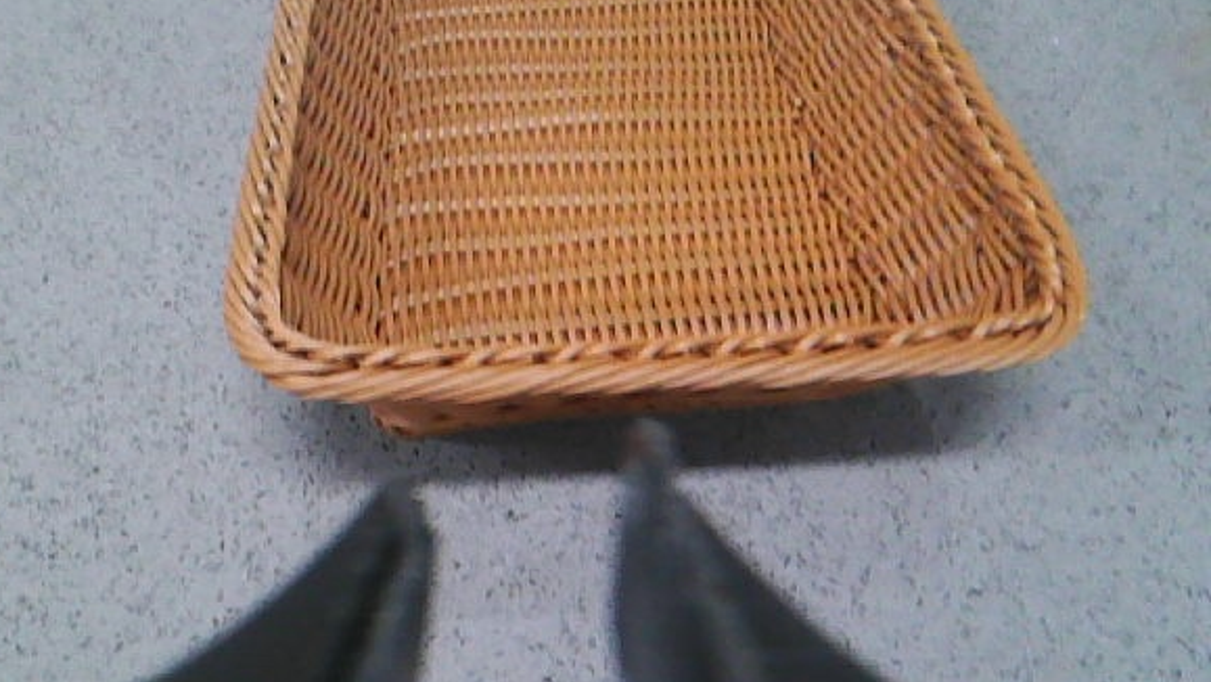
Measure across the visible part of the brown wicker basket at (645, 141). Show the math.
Actual span ≈ 24.3 cm
Edge pixels: (252, 150), (1023, 150)
Apparent span = 1023 - 252 = 771 px
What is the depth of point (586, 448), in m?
0.329
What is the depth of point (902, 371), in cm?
27.0
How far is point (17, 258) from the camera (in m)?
0.389
